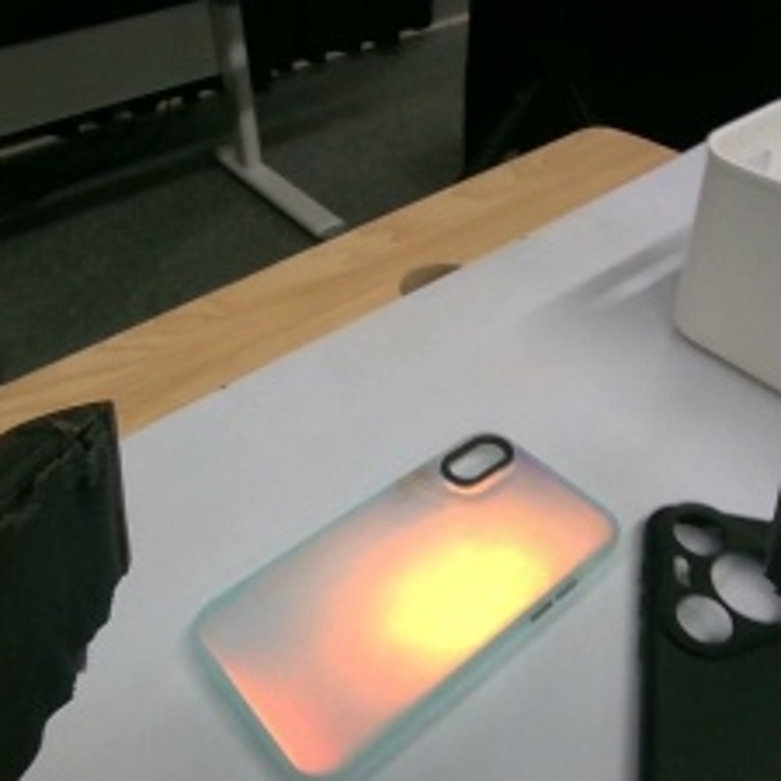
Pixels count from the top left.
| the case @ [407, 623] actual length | 144 mm |
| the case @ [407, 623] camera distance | 258 mm |
